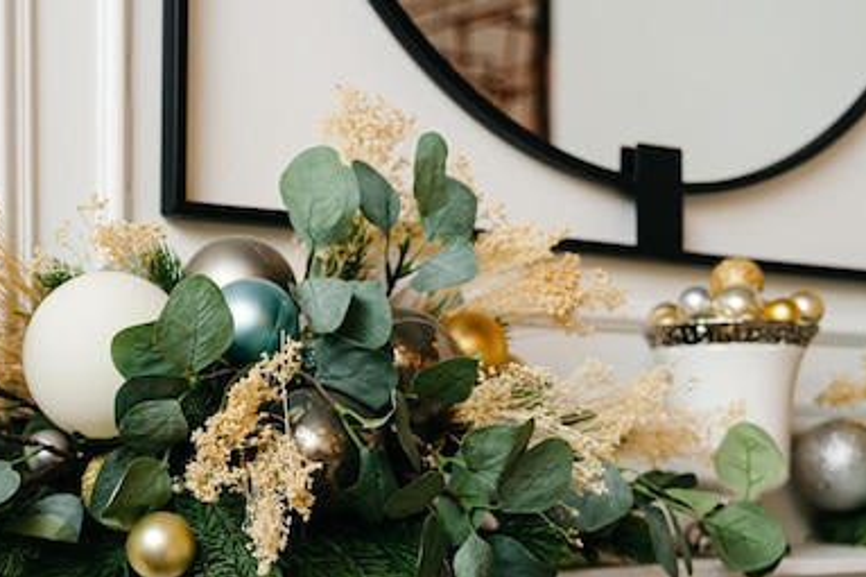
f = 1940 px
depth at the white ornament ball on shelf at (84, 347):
4.8 feet.
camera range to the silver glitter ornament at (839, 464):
6.3 feet.
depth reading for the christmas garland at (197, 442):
4.5 feet.
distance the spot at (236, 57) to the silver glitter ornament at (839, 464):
2.4 feet.
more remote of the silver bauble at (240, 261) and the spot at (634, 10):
The spot at (634, 10).
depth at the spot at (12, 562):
4.9 feet.
